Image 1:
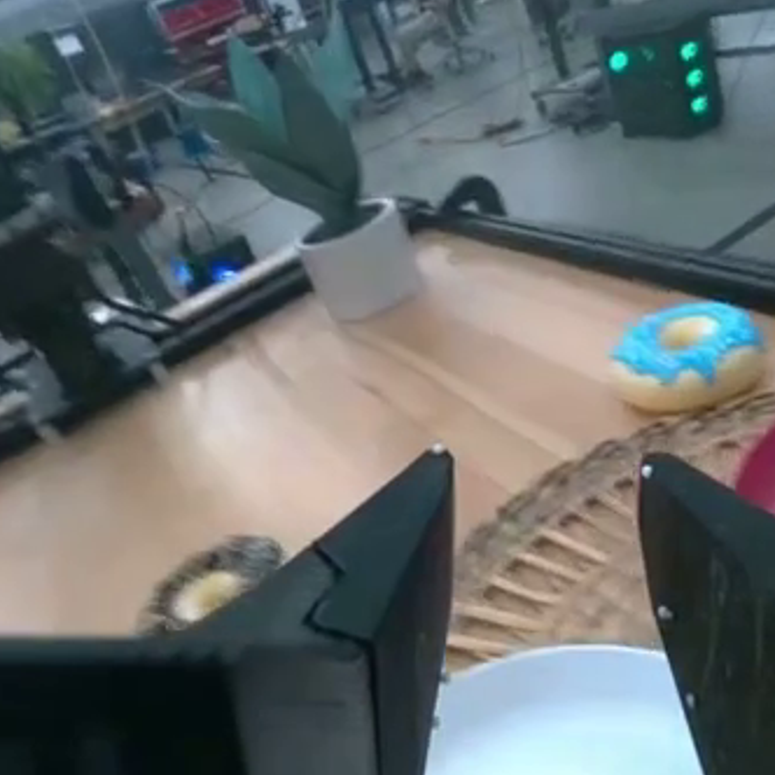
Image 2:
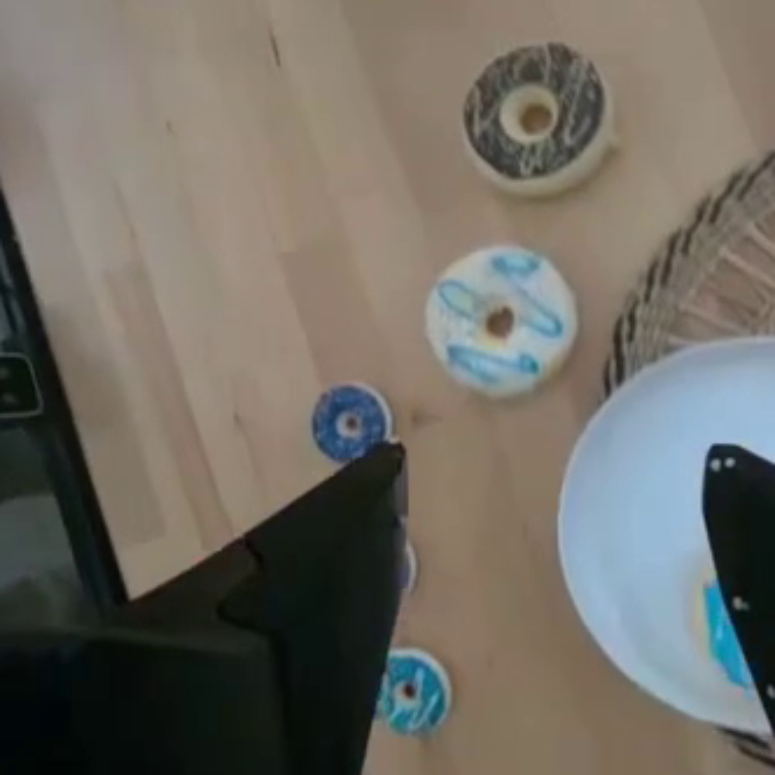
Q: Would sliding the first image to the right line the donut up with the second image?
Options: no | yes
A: no
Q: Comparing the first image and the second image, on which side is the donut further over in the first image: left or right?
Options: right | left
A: right
